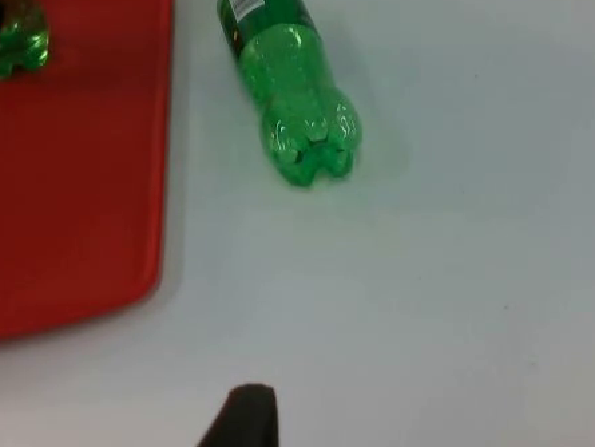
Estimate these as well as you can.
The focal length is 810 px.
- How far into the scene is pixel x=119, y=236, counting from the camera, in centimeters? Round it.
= 50
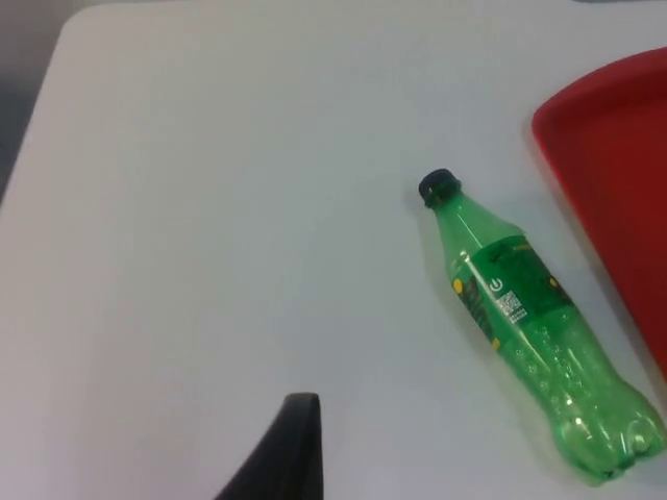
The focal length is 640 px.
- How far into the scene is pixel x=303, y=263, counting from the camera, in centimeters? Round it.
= 50
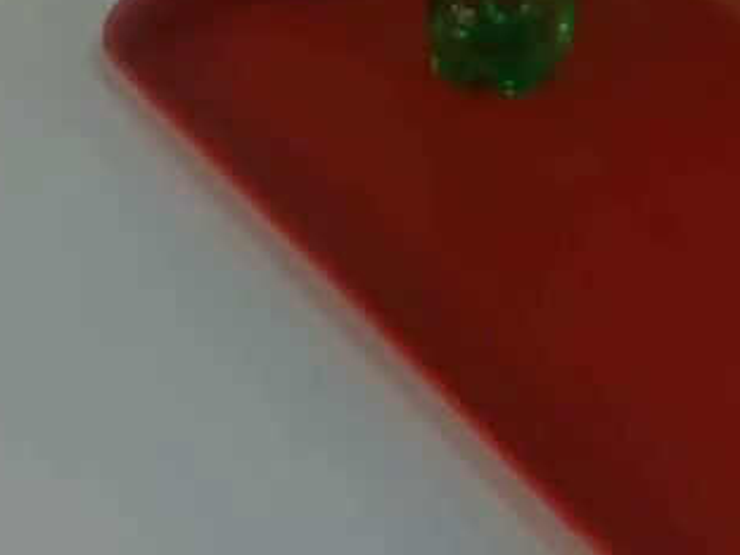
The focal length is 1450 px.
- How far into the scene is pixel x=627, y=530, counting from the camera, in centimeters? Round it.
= 47
